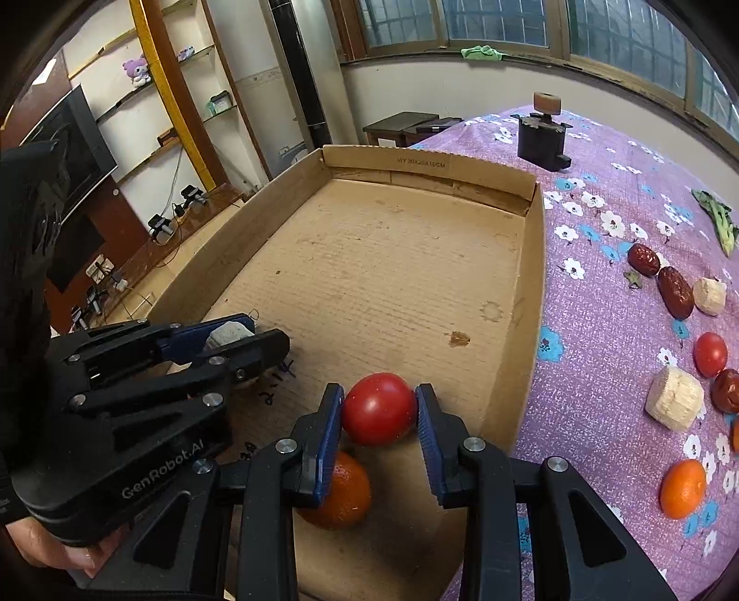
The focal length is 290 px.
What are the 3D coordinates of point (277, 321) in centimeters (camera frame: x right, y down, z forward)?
(-6.1, 0.2, 16.8)

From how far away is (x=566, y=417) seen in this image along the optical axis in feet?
0.375

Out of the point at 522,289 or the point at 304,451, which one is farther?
the point at 522,289

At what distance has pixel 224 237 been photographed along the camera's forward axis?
184mm

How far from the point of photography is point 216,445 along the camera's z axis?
0.073 m

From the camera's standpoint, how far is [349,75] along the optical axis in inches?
54.74

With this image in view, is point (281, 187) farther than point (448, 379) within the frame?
Yes

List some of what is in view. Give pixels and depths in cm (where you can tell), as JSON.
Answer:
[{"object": "dark stand", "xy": [542, 139], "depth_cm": 22.6}, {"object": "green vegetable", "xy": [718, 217]}, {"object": "red tomato", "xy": [379, 409], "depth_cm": 10.3}, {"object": "chunk", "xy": [229, 334], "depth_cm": 12.8}, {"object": "purple flowered cloth", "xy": [614, 241], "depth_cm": 17.5}, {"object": "small tomato", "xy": [710, 354]}]

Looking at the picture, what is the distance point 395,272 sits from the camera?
0.179 m

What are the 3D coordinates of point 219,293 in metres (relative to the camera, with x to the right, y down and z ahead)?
(-0.118, -0.019, 0.189)

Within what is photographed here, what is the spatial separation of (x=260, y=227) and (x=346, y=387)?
0.501 feet

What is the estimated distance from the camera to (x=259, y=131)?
1.486 m

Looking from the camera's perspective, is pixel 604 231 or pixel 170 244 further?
pixel 170 244

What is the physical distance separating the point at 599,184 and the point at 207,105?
6.448 feet

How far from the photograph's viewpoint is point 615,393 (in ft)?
0.369

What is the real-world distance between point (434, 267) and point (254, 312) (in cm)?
12.1

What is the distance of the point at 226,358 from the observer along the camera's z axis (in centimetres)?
10.5

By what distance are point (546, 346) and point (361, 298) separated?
0.367 ft
